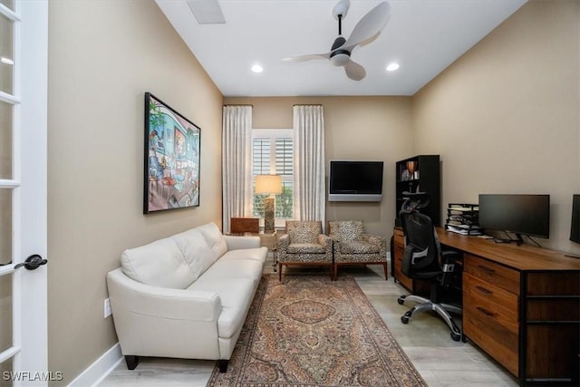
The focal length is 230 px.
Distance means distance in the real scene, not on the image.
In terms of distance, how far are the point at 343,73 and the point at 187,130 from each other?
92.5 inches

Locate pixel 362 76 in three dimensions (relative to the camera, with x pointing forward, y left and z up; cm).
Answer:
(267, -83, 134)

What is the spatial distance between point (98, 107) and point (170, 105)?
962 mm

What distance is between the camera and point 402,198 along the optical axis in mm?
3908

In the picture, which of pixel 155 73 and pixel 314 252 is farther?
pixel 314 252

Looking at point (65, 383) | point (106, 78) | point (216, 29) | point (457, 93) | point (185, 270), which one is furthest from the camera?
point (457, 93)

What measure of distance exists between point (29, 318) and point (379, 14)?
2766 millimetres

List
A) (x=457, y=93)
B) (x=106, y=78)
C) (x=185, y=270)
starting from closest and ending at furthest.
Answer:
(x=106, y=78)
(x=185, y=270)
(x=457, y=93)

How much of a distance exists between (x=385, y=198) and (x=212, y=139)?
10.6 ft

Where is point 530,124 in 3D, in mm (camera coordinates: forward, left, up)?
(2152, -2222, 636)

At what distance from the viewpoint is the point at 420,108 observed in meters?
4.04

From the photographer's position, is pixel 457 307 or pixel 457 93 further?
pixel 457 93

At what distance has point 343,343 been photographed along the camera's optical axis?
78.1 inches

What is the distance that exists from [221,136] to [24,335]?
3569 millimetres

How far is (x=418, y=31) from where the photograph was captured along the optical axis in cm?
253

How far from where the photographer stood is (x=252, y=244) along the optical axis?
3416mm

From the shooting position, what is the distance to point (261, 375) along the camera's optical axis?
1623 millimetres

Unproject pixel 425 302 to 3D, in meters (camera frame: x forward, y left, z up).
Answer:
(2.39, -1.39, -1.11)

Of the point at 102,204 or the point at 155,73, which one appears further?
the point at 155,73

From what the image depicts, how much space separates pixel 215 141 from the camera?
388cm

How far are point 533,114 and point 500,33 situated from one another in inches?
39.2

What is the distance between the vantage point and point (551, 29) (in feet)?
6.45

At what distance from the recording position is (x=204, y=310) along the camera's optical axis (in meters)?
1.51
